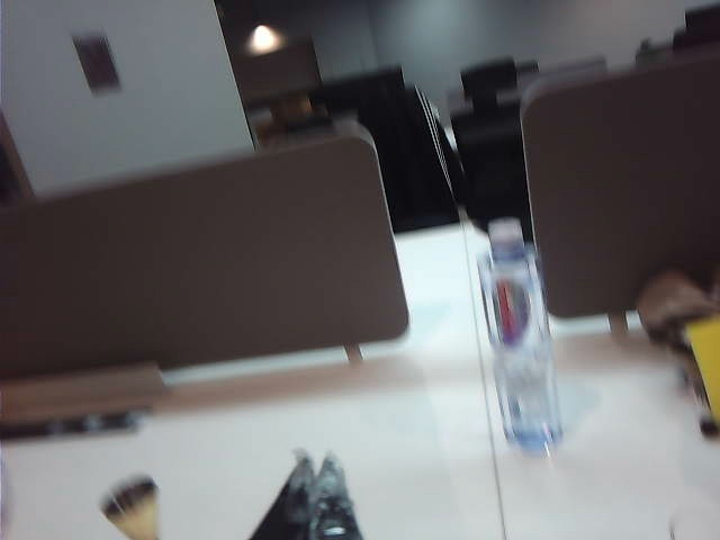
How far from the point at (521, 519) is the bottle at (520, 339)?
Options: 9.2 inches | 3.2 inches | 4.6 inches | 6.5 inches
6.5 inches
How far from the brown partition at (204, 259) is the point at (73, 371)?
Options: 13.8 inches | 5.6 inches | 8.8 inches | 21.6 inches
13.8 inches
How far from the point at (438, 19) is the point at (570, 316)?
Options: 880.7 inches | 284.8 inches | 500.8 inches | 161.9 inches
161.9 inches
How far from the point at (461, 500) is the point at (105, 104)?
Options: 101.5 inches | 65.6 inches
101.5 inches
